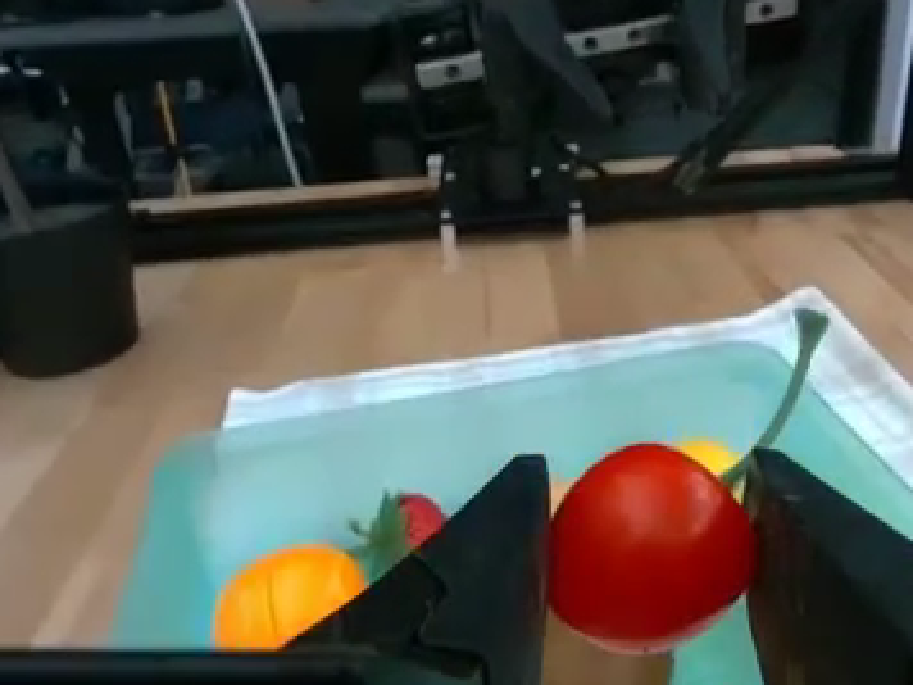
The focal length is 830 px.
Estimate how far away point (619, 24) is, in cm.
36.2
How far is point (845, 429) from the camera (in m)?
0.31
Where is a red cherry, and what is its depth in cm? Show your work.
Pixel: (647, 547)
Edge pixels: (568, 627), (719, 477)
Size in the image = √((719 - 568)² + (627 - 477)²) = 213 px
Real size ≈ 2.5 cm
Depth = focal length × real size / size in the image = 830 × 2.5 / 213 = 9.7 cm
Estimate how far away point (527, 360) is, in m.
0.51
